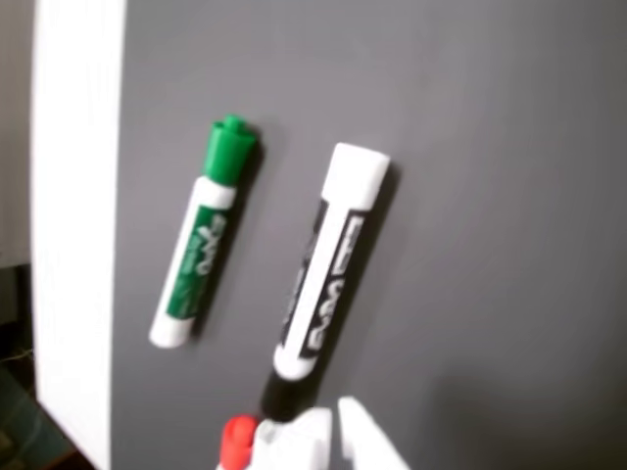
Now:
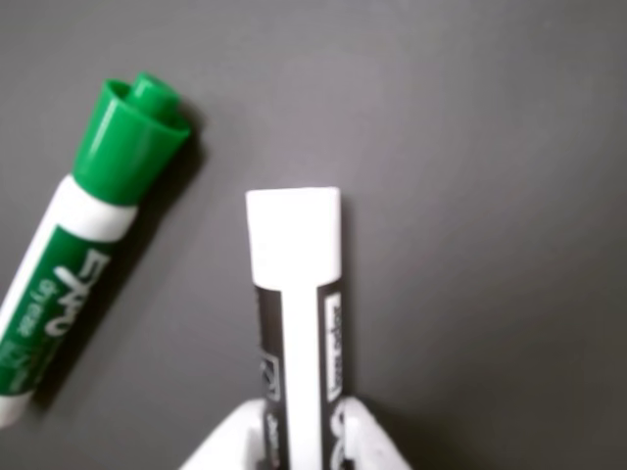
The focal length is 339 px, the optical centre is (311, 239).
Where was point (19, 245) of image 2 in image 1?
[176, 233]
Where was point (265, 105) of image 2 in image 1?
[292, 112]
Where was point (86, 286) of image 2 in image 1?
[216, 239]
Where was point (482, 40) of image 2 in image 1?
[394, 41]
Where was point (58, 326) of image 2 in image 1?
[203, 267]
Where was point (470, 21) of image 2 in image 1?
[386, 33]
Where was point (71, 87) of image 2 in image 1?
[193, 133]
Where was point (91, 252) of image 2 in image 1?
[216, 216]
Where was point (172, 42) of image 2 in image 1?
[241, 93]
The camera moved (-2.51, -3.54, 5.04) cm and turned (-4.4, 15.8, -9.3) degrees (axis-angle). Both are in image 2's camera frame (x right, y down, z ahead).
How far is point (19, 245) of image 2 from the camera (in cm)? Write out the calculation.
In image 1: (176, 233)
Lens distortion: small
Corrected for the turn = (176, 233) rotated by (4.4, -15.8, 9.3) degrees = (55, 169)
Disparity in y = 169 - 245 = -76 px
Pixels from centre = 169 - 239 = -70 px
Depth = (focal length * move down - pixels from centre * move ahead) / disparity = (339 * (-3.54) - (-70) * 5.04) / (-76) = (-1200.06 - (-352.8)) / (-76) = -847.26 / (-76) = 11.1 cm
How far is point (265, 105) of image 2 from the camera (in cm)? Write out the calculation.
In image 1: (292, 112)
Lens distortion: small
Corrected for the turn = (292, 112) rotated by (4.4, -15.8, 9.3) degrees = (218, 65)
Disparity in x = 218 - 265 = -47 px
Pixels from centre = 218 - 311 = -93 px
Depth = (focal length * move right - pixels from centre * move ahead) / disparity = (339 * (-2.51) - (-93) * 5.04) / (-47) = (-850.89 - (-468.72)) / (-47) = -382.17 / (-47) = 8.1 cm
